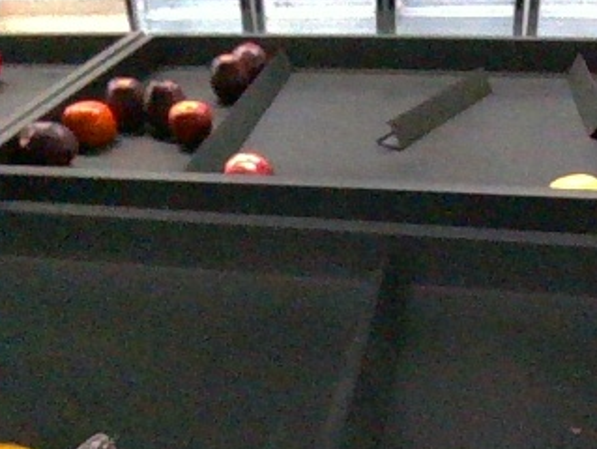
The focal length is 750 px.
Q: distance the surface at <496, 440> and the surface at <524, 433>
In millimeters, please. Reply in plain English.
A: Best guess: 28mm.
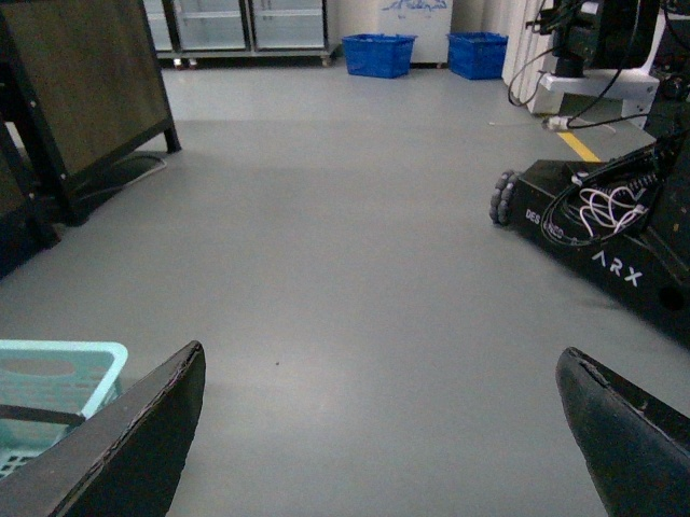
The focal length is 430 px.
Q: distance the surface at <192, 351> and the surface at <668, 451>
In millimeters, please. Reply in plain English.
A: Best guess: 90mm.
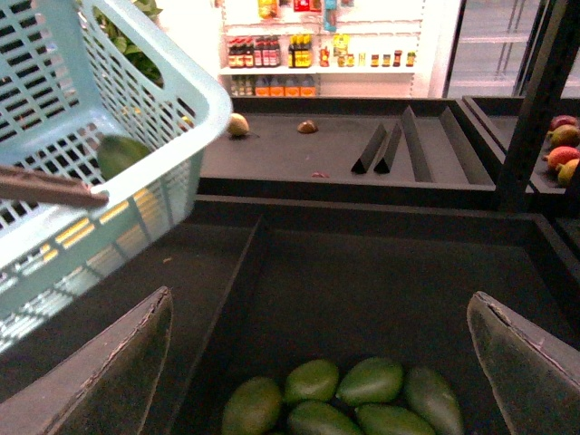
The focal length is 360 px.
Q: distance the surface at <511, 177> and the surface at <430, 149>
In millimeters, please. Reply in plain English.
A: Best guess: 471mm.
